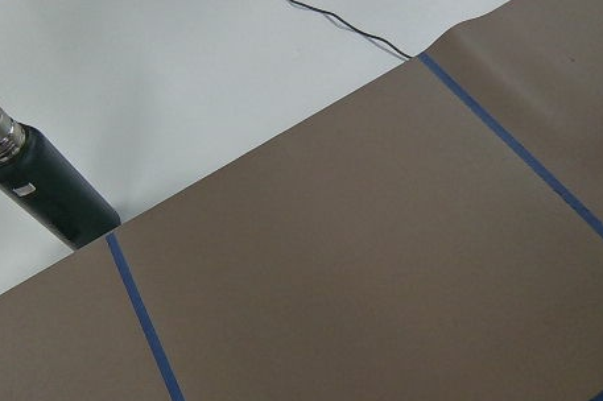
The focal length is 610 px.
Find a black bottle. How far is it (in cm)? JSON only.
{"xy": [19, 160], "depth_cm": 60.5}
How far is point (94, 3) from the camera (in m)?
1.032
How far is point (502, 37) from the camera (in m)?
0.696
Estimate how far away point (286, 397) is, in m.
0.528
